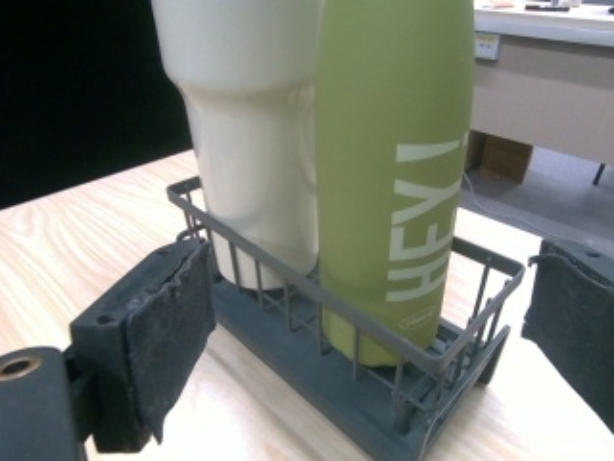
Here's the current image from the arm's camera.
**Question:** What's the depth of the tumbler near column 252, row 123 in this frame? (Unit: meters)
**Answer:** 0.223

